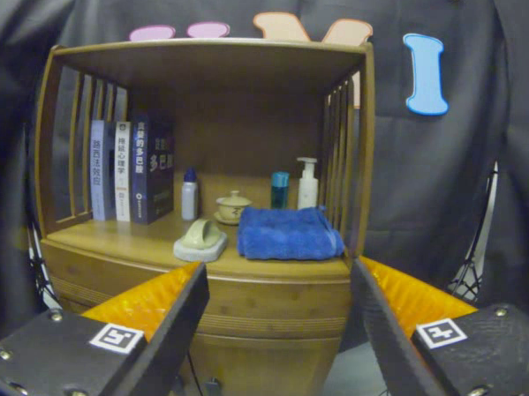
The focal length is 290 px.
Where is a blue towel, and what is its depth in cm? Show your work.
Location: (292, 235)
Opposite edges: (238, 233), (338, 233)
Size in the image = 338 - 238 = 100 px
Physical size ≈ 17.3 cm
Distance = focal length × physical size / size in the image = 290 × 17.3 / 100 = 50.2 cm
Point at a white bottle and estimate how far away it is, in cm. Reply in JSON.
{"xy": [307, 184], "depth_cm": 69.8}
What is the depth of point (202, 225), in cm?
47.7
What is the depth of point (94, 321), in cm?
6.6
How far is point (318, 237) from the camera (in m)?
0.474
